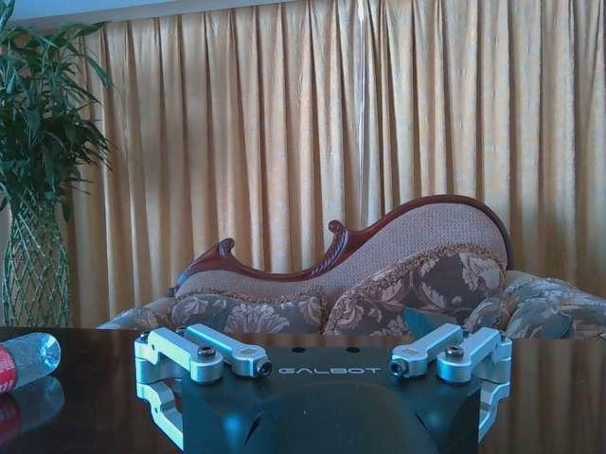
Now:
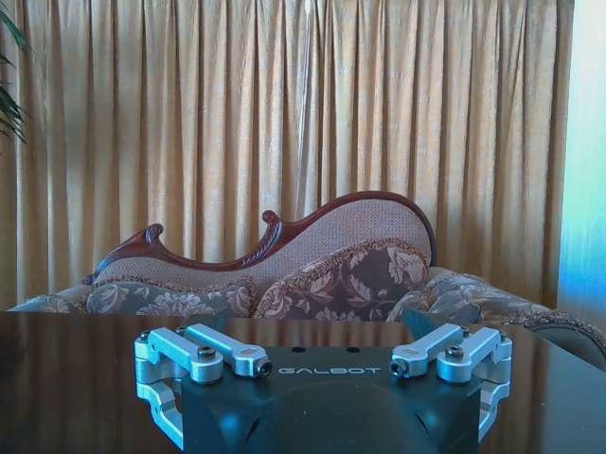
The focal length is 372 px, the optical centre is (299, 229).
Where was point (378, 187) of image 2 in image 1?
[443, 190]
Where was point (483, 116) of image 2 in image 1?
[558, 106]
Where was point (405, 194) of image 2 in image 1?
[474, 195]
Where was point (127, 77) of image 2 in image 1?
[194, 102]
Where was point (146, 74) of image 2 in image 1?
[211, 97]
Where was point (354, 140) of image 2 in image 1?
[416, 143]
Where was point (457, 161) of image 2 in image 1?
[530, 156]
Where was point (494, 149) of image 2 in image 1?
[573, 140]
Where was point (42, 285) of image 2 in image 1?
[129, 298]
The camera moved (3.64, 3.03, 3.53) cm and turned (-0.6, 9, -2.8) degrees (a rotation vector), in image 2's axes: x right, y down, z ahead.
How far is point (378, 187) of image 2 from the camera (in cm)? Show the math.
Match in image 1: (443, 190)
Lens distortion: small
Corrected for the turn = (443, 190) rotated by (0.6, -9, 2.8) degrees = (381, 193)
Parallax in y = 193 - 187 = 6 px, too small to triangulate
Depth ~ 236.0 cm
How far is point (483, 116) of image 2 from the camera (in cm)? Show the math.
Match in image 1: (558, 106)
Lens distortion: small
Corrected for the turn = (558, 106) rotated by (0.6, -9, 2.8) degrees = (485, 123)
Parallax in y = 123 - 116 = 7 px, too small to triangulate
Depth ~ 234.2 cm
